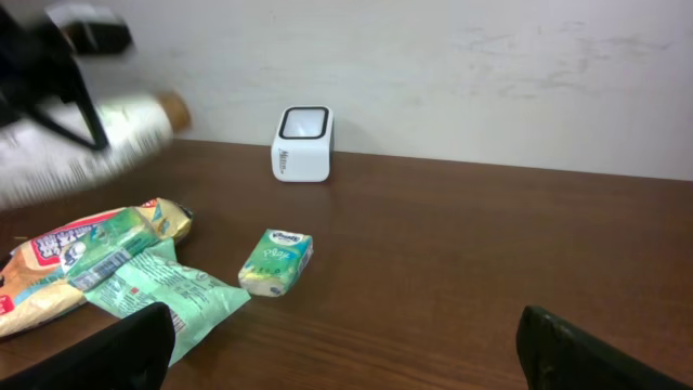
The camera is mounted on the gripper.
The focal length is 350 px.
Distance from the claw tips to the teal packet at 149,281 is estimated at 26.6 cm.
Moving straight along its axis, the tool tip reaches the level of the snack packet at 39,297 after 16.4 cm.
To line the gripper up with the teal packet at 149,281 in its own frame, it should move 16.7 cm left and 12.1 cm down.
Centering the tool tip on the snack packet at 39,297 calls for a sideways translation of 26.5 cm left.
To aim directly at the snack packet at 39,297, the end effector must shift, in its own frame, down.
